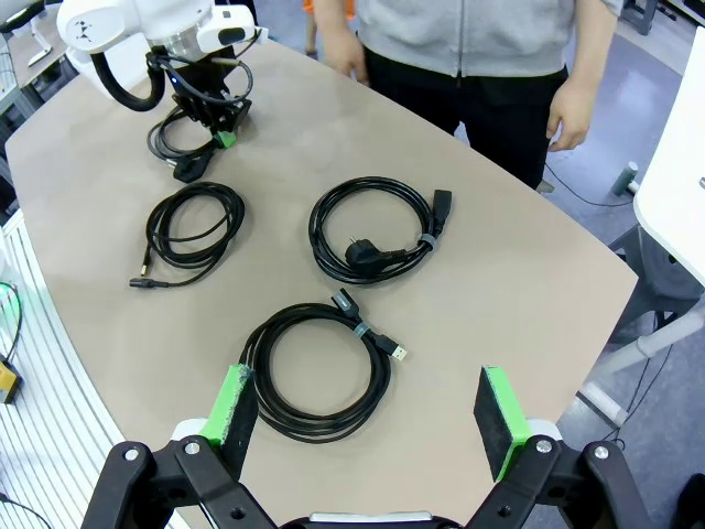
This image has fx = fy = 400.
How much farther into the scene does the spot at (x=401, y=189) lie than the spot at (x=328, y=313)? About 2.7 inches.
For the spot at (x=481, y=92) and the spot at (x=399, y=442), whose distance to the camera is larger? The spot at (x=481, y=92).
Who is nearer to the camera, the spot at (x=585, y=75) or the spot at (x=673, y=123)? The spot at (x=585, y=75).
